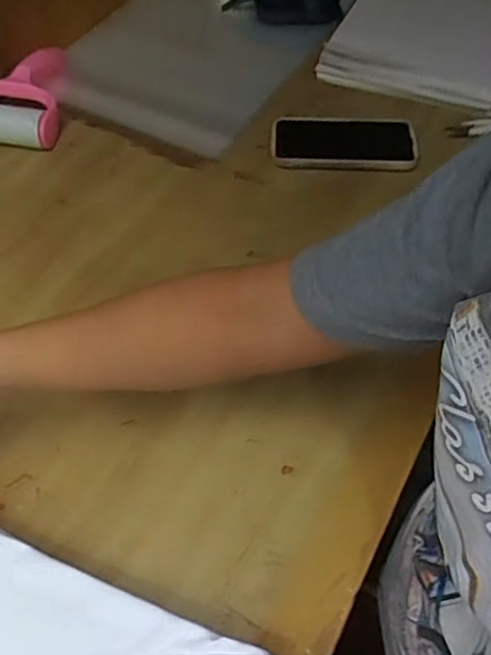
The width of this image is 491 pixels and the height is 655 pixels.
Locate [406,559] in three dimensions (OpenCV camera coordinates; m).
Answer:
(0.126, 0.182, 0.479)

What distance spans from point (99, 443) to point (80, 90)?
476mm

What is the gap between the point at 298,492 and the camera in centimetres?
47.2

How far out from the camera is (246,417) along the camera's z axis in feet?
1.654

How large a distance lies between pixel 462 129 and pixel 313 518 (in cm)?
50.6

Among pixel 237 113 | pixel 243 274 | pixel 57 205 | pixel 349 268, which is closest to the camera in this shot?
pixel 349 268

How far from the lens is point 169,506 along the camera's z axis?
46.3 centimetres

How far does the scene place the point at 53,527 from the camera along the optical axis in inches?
17.73

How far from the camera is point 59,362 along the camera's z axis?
1.305 feet

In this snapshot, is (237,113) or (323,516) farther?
(237,113)

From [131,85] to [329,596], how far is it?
662mm

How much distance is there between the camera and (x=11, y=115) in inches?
27.49

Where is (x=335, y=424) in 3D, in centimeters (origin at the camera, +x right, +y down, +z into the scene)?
(7.2, 7.8, 49.5)

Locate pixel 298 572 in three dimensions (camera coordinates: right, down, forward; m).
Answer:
(0.038, 0.176, 0.436)

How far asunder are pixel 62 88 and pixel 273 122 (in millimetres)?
256

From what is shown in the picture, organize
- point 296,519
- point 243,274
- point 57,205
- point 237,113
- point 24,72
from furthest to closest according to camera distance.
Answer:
point 237,113 → point 24,72 → point 57,205 → point 296,519 → point 243,274

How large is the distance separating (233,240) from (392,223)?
0.347m

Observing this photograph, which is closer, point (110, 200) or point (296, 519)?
point (296, 519)

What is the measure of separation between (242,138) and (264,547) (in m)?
0.477

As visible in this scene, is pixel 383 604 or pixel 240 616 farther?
pixel 383 604

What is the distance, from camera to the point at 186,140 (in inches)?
32.69

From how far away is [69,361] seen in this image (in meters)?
0.399

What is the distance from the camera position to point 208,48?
0.878 metres
